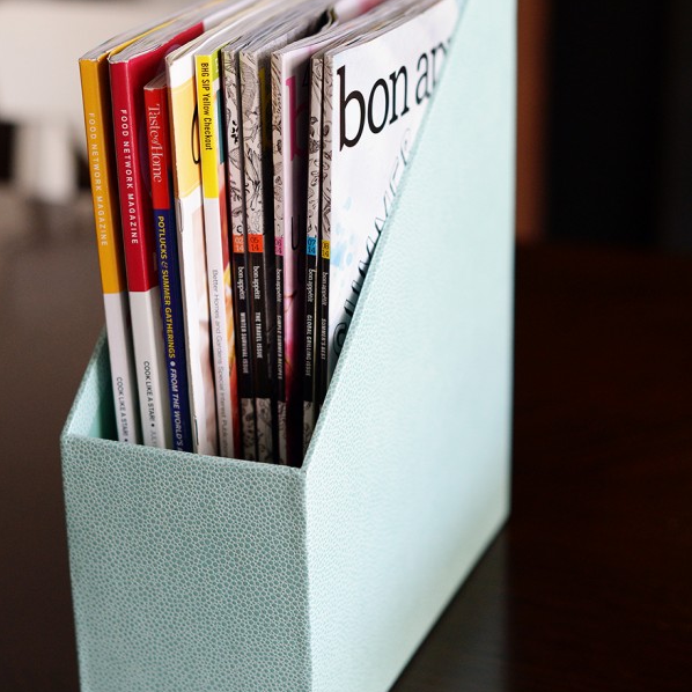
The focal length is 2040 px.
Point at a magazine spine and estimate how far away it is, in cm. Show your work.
Pixel: (215, 255)
Edges: (205, 56), (230, 454)
Size in the image = √((230 − 205)² + (454 − 56)²) = 399 px
Real size ≈ 16.0 cm
Depth = focal length × real size ÷ size in the image = 2040 × 16.0 ÷ 399 = 81.8 cm
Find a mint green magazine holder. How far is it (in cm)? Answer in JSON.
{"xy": [375, 483], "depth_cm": 84.4}
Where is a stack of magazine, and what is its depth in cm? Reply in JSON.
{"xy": [254, 192], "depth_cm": 81.0}
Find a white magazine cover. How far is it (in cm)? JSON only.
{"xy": [369, 149], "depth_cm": 82.5}
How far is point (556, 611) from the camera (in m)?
0.94
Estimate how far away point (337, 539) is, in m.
0.81
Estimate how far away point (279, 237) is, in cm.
81.5
